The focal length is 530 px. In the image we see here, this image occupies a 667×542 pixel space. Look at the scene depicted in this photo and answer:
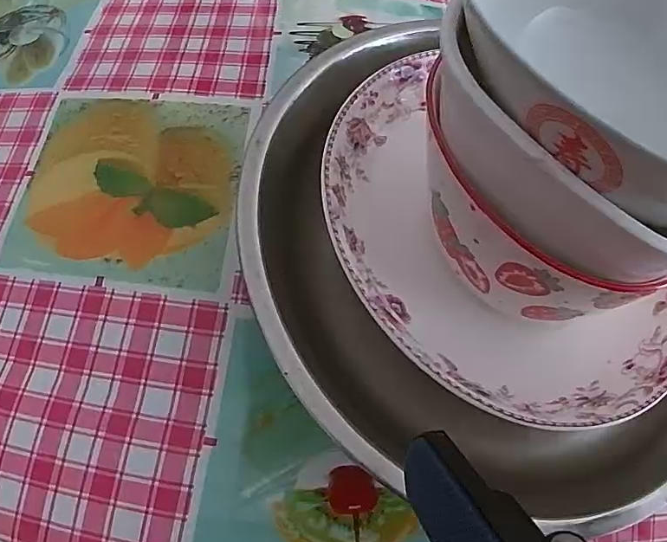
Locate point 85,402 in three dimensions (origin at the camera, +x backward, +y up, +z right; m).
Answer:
(-0.198, -0.055, -0.101)

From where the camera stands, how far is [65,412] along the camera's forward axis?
194 millimetres

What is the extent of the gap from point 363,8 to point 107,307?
262 millimetres

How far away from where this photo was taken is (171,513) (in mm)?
180

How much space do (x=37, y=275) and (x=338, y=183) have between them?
0.15m

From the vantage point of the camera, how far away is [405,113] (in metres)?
0.24

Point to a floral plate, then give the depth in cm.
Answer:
(378, 178), 22.6 cm

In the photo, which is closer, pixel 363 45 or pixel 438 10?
pixel 363 45

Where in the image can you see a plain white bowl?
(586, 213)

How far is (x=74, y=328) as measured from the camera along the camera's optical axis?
0.21 m

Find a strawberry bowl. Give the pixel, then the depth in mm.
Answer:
(500, 274), 165 mm

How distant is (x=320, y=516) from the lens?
189 millimetres

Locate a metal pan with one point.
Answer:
(283,248)

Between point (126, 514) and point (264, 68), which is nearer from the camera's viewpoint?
point (126, 514)

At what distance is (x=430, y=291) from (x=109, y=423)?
0.453 feet

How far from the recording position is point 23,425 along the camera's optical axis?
187 mm

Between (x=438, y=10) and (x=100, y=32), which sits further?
(x=438, y=10)

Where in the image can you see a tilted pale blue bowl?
(630, 57)

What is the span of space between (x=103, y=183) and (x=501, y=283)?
0.643ft

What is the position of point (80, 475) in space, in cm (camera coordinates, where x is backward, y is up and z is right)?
(-18.1, -8.2, -9.6)

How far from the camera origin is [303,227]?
0.19 metres

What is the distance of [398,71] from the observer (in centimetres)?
23.3
